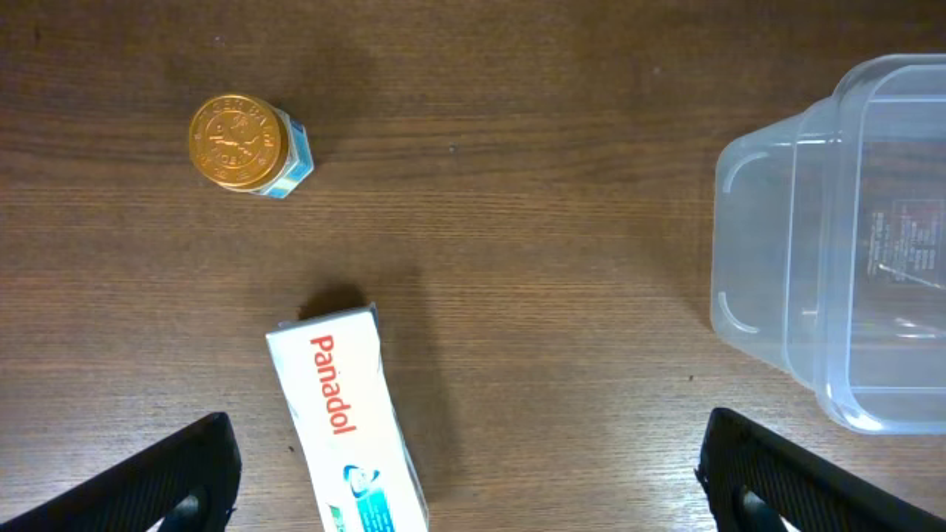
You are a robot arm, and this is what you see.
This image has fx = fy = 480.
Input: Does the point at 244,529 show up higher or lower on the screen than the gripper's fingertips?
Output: Lower.
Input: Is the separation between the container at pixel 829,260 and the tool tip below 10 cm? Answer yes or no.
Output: No.
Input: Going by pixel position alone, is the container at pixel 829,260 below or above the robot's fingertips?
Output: Above.
